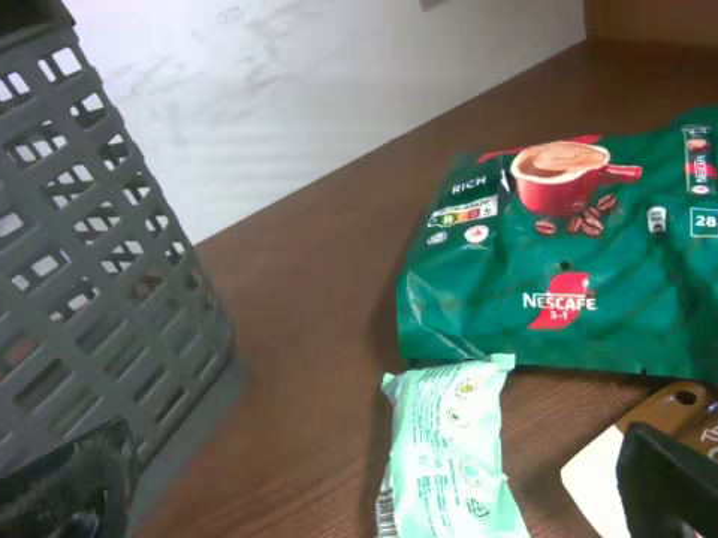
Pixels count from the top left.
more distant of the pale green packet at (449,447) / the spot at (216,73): the spot at (216,73)
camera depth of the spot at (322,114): 23.6 inches
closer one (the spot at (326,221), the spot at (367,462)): the spot at (367,462)
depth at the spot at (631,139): 11.4 inches
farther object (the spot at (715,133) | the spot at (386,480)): the spot at (715,133)
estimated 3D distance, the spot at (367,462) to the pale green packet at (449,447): 2.8 inches
